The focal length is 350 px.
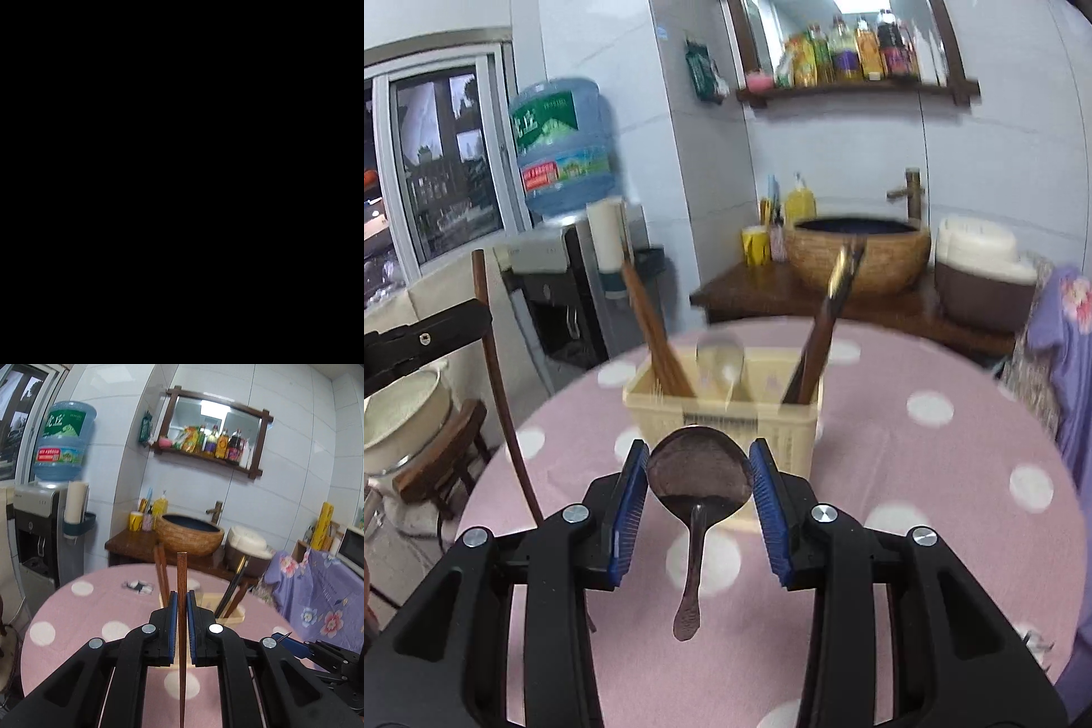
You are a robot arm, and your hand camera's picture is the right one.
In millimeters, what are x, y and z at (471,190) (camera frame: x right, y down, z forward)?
(-791, -549, 751)

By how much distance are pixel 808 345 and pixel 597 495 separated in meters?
0.178

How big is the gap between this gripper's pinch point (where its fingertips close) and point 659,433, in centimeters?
13.3

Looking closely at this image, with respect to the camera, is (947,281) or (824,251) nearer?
(947,281)

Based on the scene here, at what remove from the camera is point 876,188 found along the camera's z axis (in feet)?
2.914

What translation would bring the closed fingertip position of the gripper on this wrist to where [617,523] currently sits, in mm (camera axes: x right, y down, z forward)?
(-17, 4, -53)

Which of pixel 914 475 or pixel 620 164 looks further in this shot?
pixel 620 164

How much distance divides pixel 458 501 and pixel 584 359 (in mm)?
597

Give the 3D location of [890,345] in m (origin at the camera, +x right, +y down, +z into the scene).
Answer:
(0.281, -0.031, 0.547)

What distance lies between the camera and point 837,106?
2.617ft

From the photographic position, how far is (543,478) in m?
0.372

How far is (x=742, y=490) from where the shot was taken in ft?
0.372

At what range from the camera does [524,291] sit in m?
0.896

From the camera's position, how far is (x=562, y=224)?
2.348 ft

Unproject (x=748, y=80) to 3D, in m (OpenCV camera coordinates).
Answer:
(0.086, -0.874, 0.800)

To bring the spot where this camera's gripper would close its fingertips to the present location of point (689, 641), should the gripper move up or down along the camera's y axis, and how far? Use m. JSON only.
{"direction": "down", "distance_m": 0.185}

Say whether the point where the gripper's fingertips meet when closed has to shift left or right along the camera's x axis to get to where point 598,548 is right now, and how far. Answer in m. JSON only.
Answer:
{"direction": "left", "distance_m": 0.020}

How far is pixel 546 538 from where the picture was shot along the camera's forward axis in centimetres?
6.4

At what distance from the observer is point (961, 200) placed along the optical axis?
2.507ft

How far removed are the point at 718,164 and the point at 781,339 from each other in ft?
2.045

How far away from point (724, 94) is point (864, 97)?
426 millimetres

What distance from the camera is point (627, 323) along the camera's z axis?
925mm

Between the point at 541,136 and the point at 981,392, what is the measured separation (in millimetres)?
1042

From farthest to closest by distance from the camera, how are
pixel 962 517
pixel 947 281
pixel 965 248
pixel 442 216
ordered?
pixel 442 216, pixel 947 281, pixel 965 248, pixel 962 517

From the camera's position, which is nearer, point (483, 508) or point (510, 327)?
point (483, 508)

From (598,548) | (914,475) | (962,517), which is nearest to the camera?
(598,548)

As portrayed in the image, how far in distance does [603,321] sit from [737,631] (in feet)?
2.604
